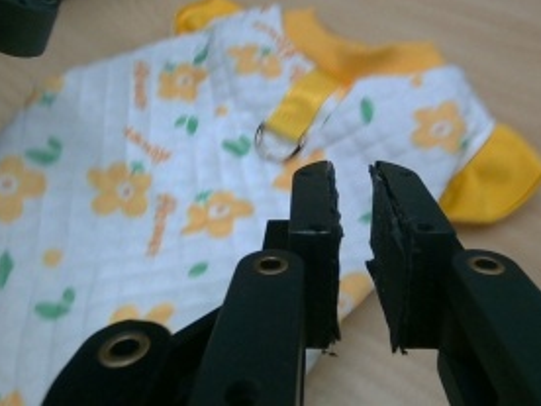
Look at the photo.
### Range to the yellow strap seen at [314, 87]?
About 8.8 inches.

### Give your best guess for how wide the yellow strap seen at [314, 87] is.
0.8 inches, roughly.

